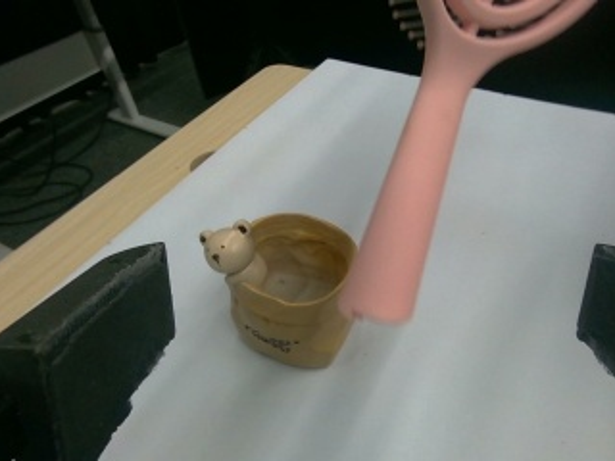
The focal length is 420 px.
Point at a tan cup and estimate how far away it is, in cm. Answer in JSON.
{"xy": [291, 321], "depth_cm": 23.3}
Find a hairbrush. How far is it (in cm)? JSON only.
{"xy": [477, 33], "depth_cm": 14.5}
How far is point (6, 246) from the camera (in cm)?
129.8
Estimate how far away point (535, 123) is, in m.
0.475
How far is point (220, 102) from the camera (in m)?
0.573
